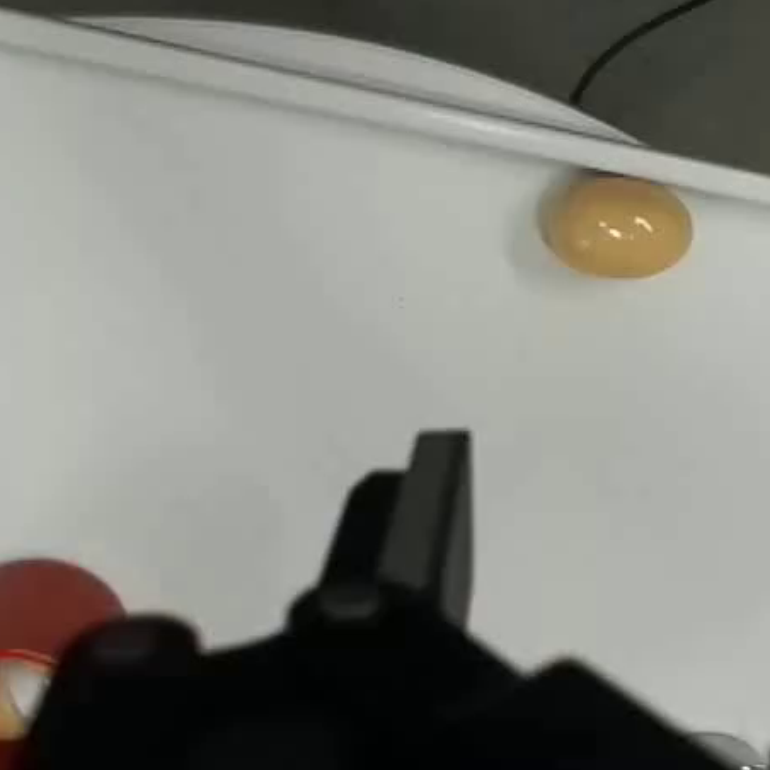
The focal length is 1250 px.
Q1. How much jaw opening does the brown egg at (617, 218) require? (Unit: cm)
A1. Around 4.3 centimetres across.

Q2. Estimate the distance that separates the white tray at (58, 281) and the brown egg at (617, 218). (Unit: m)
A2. Around 0.246 metres, point to point.

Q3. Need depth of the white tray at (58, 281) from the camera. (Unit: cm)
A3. Roughly 54.7 centimetres.

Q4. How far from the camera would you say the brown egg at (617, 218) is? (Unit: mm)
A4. Maybe 540 millimetres.

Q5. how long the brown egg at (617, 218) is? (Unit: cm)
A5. It measures roughly 6.6 centimetres.

